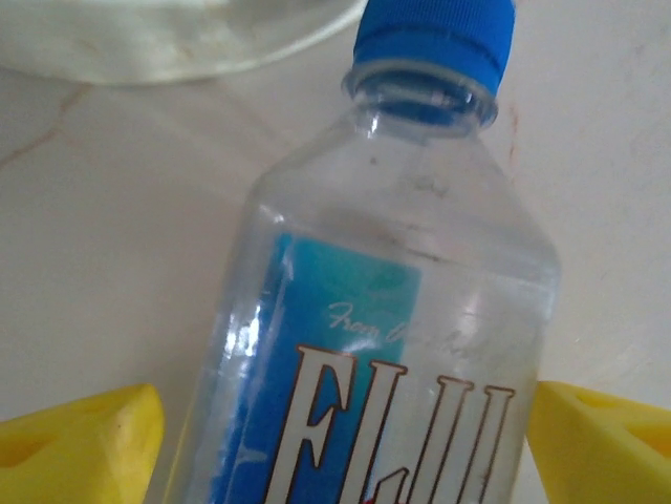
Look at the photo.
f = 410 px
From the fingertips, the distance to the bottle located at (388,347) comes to 0.031 m.
